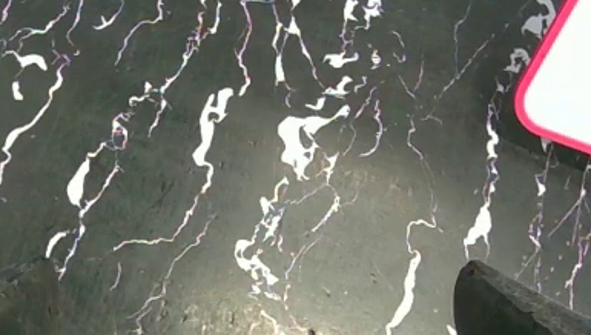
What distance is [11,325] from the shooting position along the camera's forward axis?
0.119 meters

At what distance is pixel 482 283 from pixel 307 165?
0.893 ft

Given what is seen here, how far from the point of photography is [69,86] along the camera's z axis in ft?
1.242

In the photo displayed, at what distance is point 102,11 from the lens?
0.398 meters

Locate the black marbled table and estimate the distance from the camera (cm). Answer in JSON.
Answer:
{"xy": [240, 49], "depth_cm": 41.3}

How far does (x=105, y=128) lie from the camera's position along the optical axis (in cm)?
37.6

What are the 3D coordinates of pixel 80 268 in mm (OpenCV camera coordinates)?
(-116, 54, 350)

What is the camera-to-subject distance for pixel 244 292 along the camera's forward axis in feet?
1.205

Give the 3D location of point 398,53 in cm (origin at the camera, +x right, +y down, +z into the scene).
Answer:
(6.6, -7.4, 44.0)

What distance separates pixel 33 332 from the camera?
5.16 inches

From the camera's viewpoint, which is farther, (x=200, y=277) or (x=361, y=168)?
(x=361, y=168)

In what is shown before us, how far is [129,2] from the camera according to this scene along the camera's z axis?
40.4 cm

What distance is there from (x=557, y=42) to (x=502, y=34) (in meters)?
0.076

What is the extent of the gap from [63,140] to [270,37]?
0.142 metres

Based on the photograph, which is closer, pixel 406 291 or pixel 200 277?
pixel 200 277

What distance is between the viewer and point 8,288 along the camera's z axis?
0.118 meters

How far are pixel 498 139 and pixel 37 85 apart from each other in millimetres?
288

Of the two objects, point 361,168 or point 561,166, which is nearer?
point 361,168
